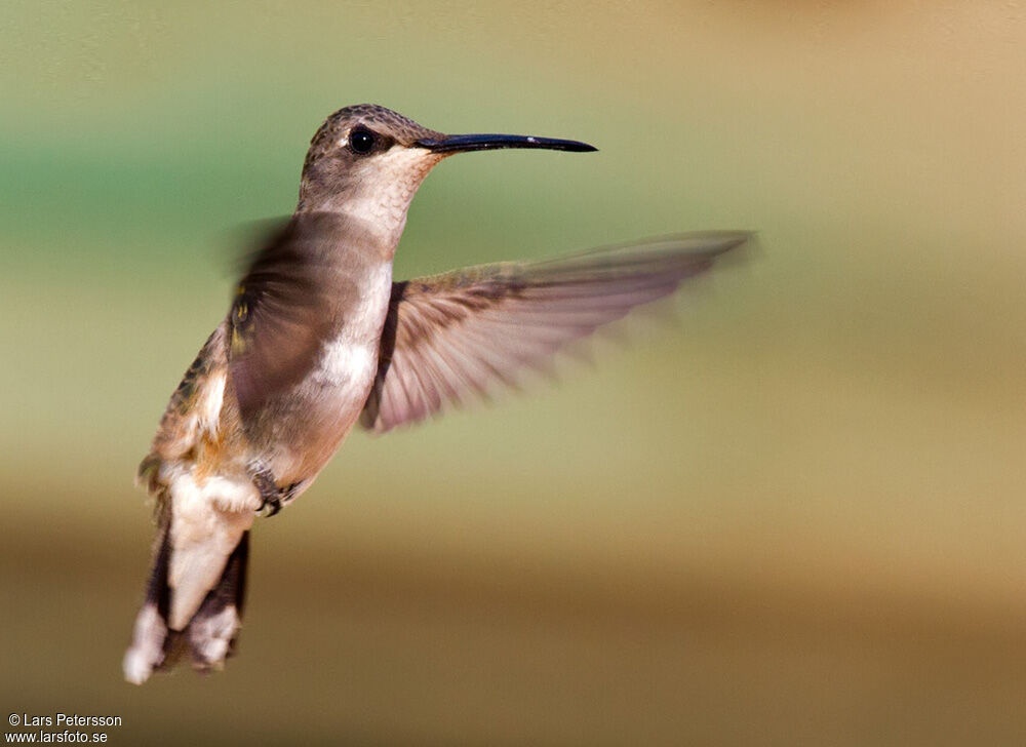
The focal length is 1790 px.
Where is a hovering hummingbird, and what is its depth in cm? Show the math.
Position in the image: (349, 356)
Endpoints: (123, 664), (590, 146)
Size in the image = sqrt((590 - 123)^2 + (664 - 146)^2) = 697 px
Real size ≈ 7.5 cm
Distance = focal length * real size / size in the image = 1790 * 7.5 / 697 = 19.3 cm
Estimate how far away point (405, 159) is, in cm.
18.3
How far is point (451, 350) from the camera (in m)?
0.217
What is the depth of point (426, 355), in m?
0.218
